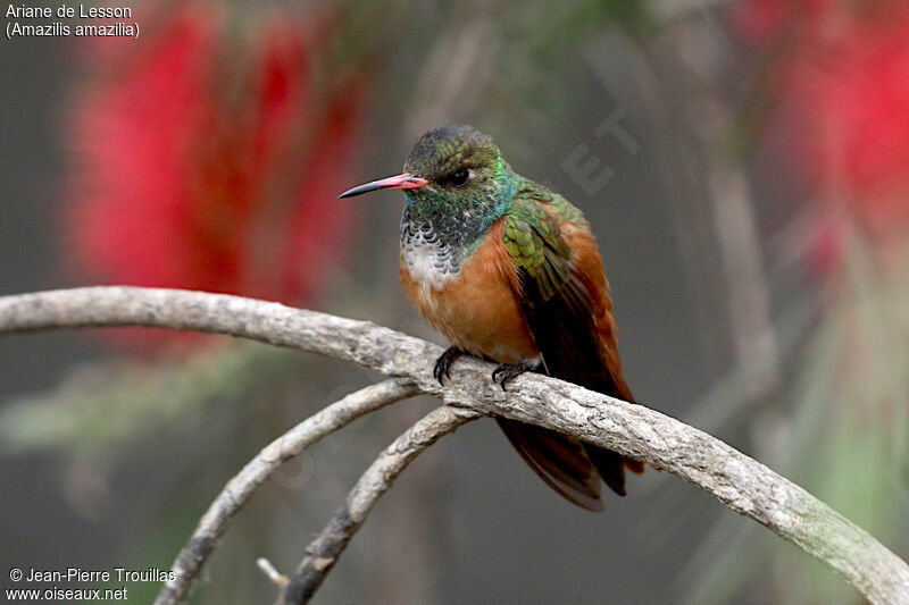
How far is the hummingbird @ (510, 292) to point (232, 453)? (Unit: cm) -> 9.8 cm
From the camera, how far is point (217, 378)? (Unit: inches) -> 13.9 in
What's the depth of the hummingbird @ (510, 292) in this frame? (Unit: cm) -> 31.2 cm
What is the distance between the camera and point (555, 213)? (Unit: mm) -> 317 mm
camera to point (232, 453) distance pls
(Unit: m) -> 0.377 m
